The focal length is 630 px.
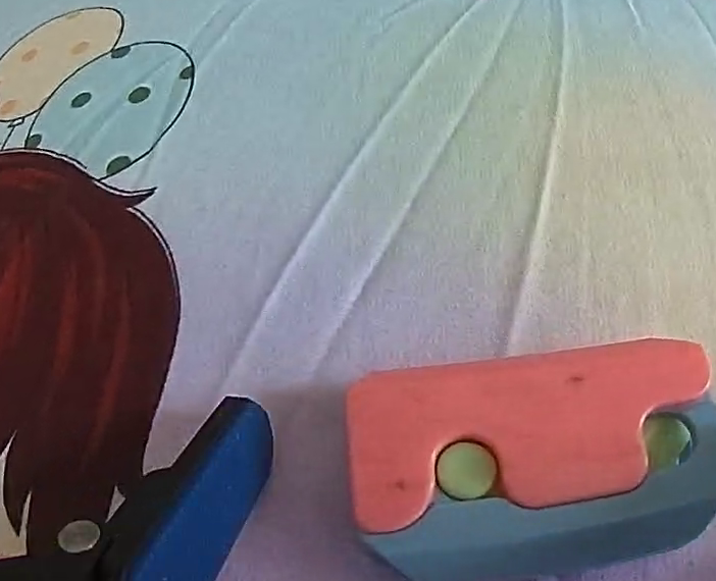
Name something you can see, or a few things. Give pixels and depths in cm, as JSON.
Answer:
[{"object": "coral-and-blue block", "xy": [534, 476], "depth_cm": 10.0}]

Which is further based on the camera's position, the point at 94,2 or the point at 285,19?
the point at 94,2

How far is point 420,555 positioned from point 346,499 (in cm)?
2.4

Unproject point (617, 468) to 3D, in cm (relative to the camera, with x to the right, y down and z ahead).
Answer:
(4.3, 3.2, 9.9)

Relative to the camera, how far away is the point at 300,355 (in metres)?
0.134

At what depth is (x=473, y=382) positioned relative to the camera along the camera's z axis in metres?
0.109

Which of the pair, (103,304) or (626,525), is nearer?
(626,525)

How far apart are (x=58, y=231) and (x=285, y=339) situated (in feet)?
0.243

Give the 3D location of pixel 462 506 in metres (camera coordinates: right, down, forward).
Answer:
(0.016, 0.036, 0.100)

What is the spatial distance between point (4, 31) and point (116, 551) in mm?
231

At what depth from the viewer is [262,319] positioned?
0.139 m

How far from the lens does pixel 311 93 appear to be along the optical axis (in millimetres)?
174

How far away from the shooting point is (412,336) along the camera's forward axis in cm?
13.3

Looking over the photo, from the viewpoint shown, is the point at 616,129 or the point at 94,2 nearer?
the point at 616,129

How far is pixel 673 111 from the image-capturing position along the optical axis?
0.157 m

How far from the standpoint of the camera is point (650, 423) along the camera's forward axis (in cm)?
10.3

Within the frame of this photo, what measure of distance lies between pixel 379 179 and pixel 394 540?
89 mm

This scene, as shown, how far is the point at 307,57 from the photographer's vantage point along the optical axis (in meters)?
0.183
